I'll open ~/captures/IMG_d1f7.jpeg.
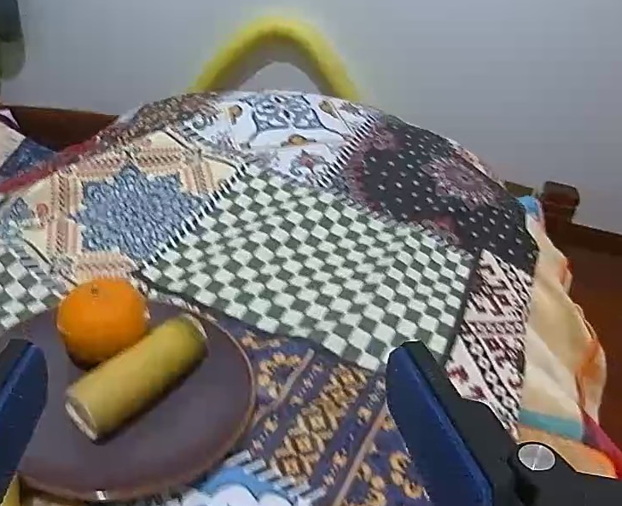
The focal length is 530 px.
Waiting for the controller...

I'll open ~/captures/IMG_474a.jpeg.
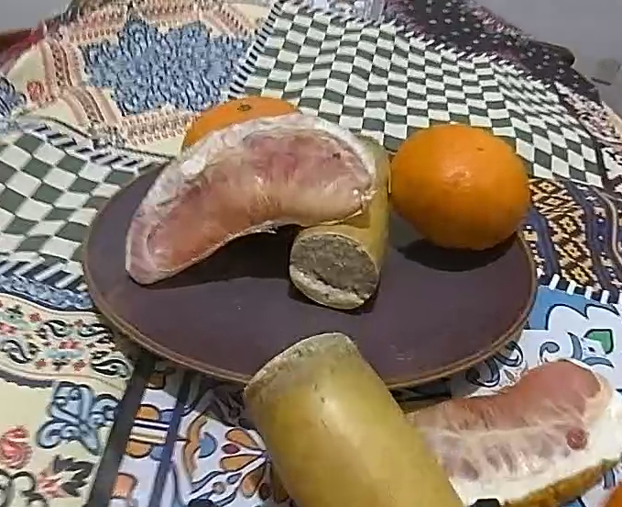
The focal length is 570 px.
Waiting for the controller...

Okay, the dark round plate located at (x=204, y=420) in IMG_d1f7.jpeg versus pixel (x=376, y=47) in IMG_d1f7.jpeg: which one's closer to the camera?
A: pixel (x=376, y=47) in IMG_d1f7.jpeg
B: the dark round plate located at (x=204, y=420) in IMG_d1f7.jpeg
B: the dark round plate located at (x=204, y=420) in IMG_d1f7.jpeg
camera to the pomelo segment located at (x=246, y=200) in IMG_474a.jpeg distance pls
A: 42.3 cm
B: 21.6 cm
B: 21.6 cm
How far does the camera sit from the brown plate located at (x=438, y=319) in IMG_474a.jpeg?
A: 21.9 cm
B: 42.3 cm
A: 21.9 cm
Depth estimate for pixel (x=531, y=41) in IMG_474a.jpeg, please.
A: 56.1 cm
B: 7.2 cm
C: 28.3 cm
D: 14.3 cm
A: 56.1 cm
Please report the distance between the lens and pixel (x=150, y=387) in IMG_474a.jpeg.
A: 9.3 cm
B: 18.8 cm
B: 18.8 cm
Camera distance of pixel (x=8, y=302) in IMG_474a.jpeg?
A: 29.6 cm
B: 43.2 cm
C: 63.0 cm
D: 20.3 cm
D: 20.3 cm
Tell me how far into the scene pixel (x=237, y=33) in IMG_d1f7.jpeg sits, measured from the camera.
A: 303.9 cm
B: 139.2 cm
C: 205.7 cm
B: 139.2 cm
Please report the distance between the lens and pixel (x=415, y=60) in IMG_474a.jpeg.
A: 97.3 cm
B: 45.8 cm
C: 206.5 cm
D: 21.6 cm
B: 45.8 cm
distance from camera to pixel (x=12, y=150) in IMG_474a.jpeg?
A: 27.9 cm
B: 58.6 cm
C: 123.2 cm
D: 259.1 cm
A: 27.9 cm
